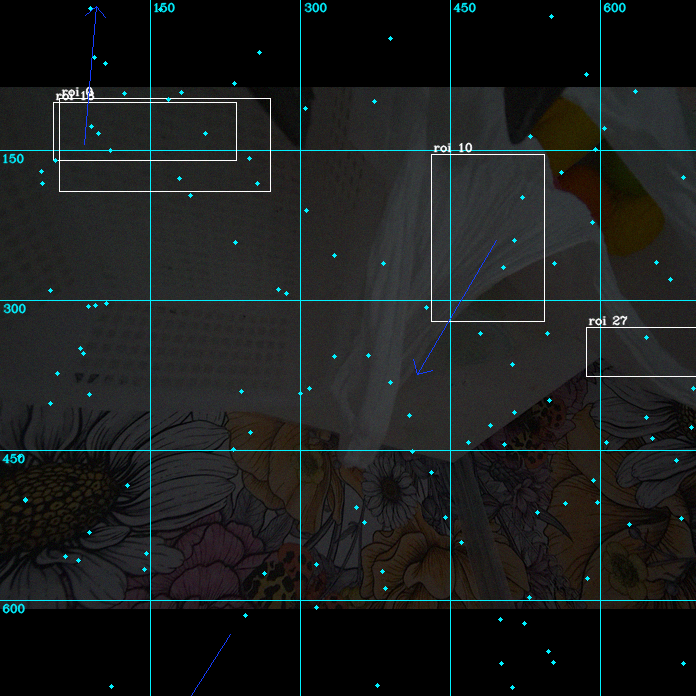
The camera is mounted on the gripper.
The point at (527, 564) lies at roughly 0.57 m from the camera.
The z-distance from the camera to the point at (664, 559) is 0.41 m.
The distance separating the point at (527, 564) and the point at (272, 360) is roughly 0.56 m.
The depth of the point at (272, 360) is 0.36 m.
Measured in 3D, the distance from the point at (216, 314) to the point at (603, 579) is 0.63 m.
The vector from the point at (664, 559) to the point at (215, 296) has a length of 0.65 m.
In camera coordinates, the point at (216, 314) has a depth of 0.38 m.
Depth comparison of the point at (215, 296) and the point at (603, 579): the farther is the point at (603, 579).
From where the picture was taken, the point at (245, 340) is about 0.37 m away.
